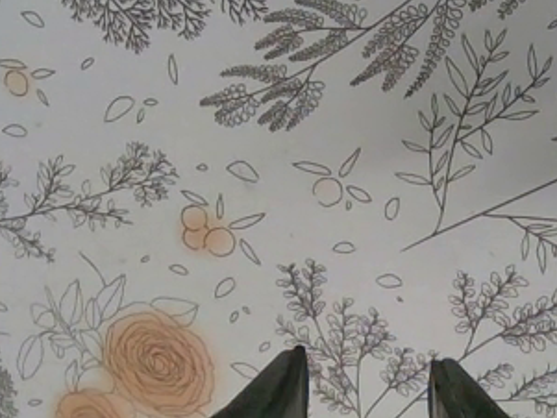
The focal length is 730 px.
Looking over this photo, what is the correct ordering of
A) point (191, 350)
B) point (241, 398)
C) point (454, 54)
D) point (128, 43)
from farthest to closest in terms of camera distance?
point (191, 350), point (128, 43), point (454, 54), point (241, 398)

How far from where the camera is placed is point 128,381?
0.794 ft

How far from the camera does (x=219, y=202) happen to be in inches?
8.15

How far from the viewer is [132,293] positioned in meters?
0.229

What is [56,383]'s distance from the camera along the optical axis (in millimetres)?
254

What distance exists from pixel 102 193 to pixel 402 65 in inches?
3.80

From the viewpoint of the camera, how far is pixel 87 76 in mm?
209

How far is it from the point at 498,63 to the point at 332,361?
9.6 centimetres

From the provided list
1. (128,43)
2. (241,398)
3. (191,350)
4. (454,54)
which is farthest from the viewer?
(191,350)

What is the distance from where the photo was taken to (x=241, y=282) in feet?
0.699

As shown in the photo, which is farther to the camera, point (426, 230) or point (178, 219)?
point (178, 219)

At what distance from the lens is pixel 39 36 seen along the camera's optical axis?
0.692 feet

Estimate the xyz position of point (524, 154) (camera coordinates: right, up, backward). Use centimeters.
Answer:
(5.9, 1.3, -17.1)

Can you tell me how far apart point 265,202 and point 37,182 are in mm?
72

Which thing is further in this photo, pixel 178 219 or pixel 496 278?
pixel 178 219

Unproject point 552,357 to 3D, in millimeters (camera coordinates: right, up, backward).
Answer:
(73, -40, -185)

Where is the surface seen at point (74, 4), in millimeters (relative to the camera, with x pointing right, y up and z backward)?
(-52, 53, -204)

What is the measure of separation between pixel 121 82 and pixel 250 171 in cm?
4.2

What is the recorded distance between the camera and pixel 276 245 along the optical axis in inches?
8.06

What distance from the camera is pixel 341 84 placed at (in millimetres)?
183

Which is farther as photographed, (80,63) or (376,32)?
(80,63)

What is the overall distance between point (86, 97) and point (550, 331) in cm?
14.1
